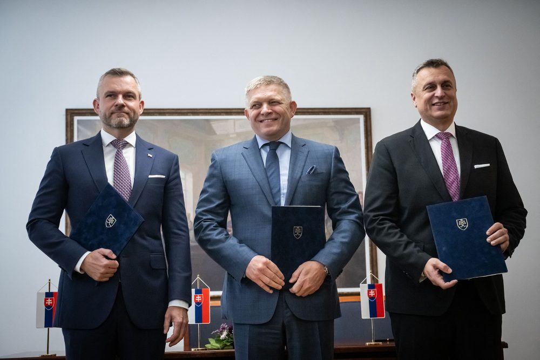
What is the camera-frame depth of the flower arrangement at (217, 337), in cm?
315.2
